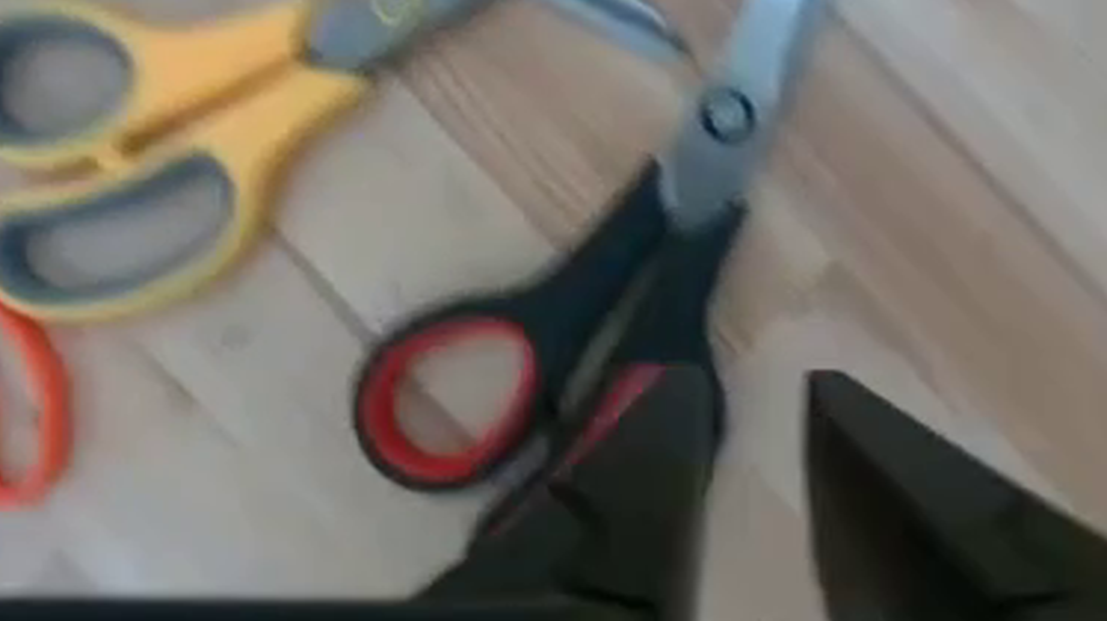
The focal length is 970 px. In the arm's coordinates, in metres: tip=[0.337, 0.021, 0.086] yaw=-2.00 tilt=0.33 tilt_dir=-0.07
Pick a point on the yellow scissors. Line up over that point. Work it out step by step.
Yellow scissors: at (241, 81)
Spot straight below the gripper: (771, 306)
Gap right in the picture: about -0.116 m
Gap up in the picture: about 0.049 m
Picture right, in the arm's axes = (cos(yaw), sin(yaw)) = (cos(-2.00), sin(-2.00)) = (-0.416, -0.909)
Picture up, in the arm's axes = (-sin(yaw), cos(yaw)) = (0.909, -0.416)
Move = gap right * picture right + gap up * picture up = -0.116 * (-0.416, -0.909) + 0.049 * (0.909, -0.416) = (0.093, 0.085) m
Goal = tip + move = (0.337, 0.021) + (0.093, 0.085) = (0.430, 0.106) m
Distance to move = sqrt(0.093^2 + 0.085^2) = 0.126 m
Lined up before moving (within 0.02 m)? 0.126 >= 0.02, so no
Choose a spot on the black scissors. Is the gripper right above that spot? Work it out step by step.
Black scissors: at (661, 235)
Spot straight below the gripper: (771, 306)
Gap right in the picture: about -0.024 m
Gap up in the picture: about 0.016 m
Picture right, in the arm's axes = (cos(yaw), sin(yaw)) = (cos(-2.00), sin(-2.00)) = (-0.416, -0.909)
Picture up, in the arm's axes = (-sin(yaw), cos(yaw)) = (0.909, -0.416)
Move = gap right * picture right + gap up * picture up = -0.024 * (-0.416, -0.909) + 0.016 * (0.909, -0.416) = (0.025, 0.015) m
Goal = tip + move = (0.337, 0.021) + (0.025, 0.015) = (0.362, 0.036) m
Distance to move = sqrt(0.025^2 + 0.015^2) = 0.029 m
Lined up (within 0.02 m)? 0.029 >= 0.02, so no
